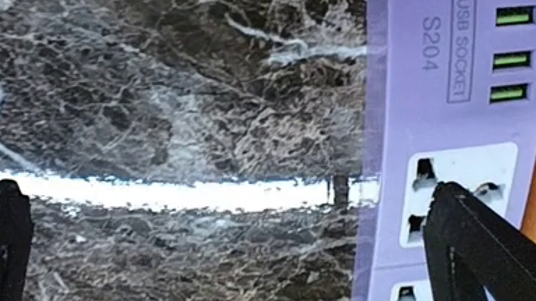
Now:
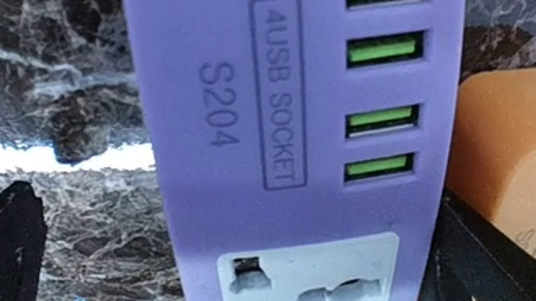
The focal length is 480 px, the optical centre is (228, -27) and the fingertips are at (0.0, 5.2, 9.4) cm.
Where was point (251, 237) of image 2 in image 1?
[434, 138]
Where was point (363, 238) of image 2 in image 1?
[497, 146]
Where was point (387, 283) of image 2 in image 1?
[508, 188]
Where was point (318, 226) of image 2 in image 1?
[473, 133]
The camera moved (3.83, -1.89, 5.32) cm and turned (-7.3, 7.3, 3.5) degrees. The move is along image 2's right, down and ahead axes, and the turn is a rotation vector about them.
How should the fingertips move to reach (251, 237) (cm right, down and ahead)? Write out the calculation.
In image 1: (434, 138)
Lens distortion: noticeable, but triangulation still works here
With the camera's turn undone = (434, 138) rotated by (7.3, -7.3, -3.5) degrees = (367, 56)
Parallax in y = 56 - 237 = -181 px
Pixels from centre = 56 - (-27) = 83 px
Depth = (focal length × move down - pixels from centre × move ahead) / parallax = (480 × (-1.89) - 83 × 5.32) / (-181) = (-907.2 - 441.56) / (-181) = -1348.76 / (-181) = 7.5 cm
Right of the camera ≈ 0.4 cm
Down from the camera ≈ 4.6 cm
Offset = (right, down, depth) - fingertips = (0.4, 4.6, 7.5) - (0.0, 5.2, 9.4) = (0.4, -0.6, -1.9) cm
If I closed now, would that point be between the fingertips? maybe
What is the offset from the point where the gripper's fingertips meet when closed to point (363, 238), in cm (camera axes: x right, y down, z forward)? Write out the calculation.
In image 1: (497, 146)
Lens distortion: noticeable, but triangulation still works here
With the camera's turn undone = (497, 146) rotated by (7.3, -7.3, -3.5) degrees = (421, 58)
Parallax in y = 58 - 238 = -180 px
Pixels from centre = 58 - (-27) = 85 px
Depth = (focal length × move down - pixels from centre × move ahead) / parallax = (480 × (-1.89) - 85 × 5.32) / (-180) = (-907.2 - 452.2) / (-180) = -1359.4 / (-180) = 7.6 cm
Right of the camera ≈ 2.5 cm
Down from the camera ≈ 4.8 cm
Offset = (right, down, depth) - fingertips = (2.5, 4.8, 7.6) - (0.0, 5.2, 9.4) = (2.5, -0.4, -1.8) cm
If I closed now, would that point be between the fingertips? maybe
